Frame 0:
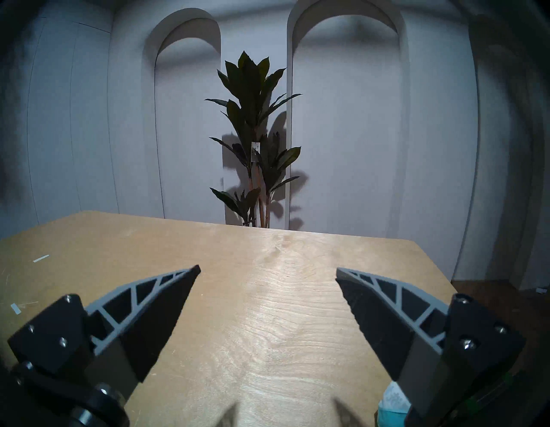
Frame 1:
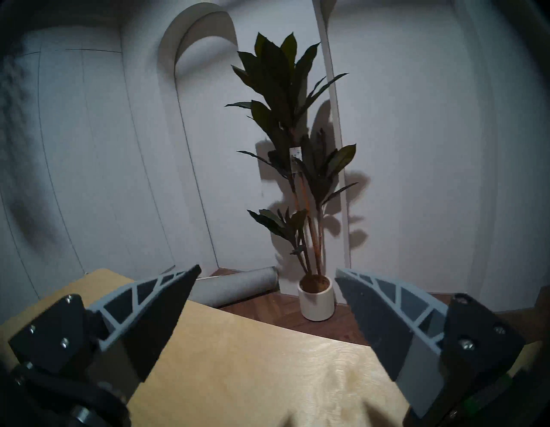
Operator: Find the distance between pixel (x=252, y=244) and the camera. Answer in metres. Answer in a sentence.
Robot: In this image, the depth of pixel (x=252, y=244) is roughly 1.8 m.
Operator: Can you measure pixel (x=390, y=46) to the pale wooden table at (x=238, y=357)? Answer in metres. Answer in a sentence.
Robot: The Euclidean distance from pixel (x=390, y=46) to the pale wooden table at (x=238, y=357) measures 1.5 m.
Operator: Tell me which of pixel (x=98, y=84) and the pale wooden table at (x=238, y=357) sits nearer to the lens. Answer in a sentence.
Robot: Comparing how far pixel (x=98, y=84) and the pale wooden table at (x=238, y=357) are from the camera, the nearer is the pale wooden table at (x=238, y=357).
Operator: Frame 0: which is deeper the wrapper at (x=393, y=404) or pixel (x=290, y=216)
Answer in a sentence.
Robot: Of the wrapper at (x=393, y=404) and pixel (x=290, y=216), the more remote from the camera is pixel (x=290, y=216).
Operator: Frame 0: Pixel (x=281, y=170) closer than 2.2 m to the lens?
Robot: Yes.
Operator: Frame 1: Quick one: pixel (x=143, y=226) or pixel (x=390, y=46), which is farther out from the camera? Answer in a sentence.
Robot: From the camera's viewpoint, the farther of pixel (x=390, y=46) and pixel (x=143, y=226) is pixel (x=143, y=226).
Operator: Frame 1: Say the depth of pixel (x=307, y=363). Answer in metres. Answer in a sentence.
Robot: Relative to the camera, pixel (x=307, y=363) sits at a depth of 0.3 m.
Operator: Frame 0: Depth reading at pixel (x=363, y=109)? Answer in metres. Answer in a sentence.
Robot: Relative to the camera, pixel (x=363, y=109) sits at a depth of 1.4 m.
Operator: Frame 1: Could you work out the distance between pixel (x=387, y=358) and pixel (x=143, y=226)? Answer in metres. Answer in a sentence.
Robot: Measured point to point, pixel (x=387, y=358) and pixel (x=143, y=226) are 2.2 m apart.
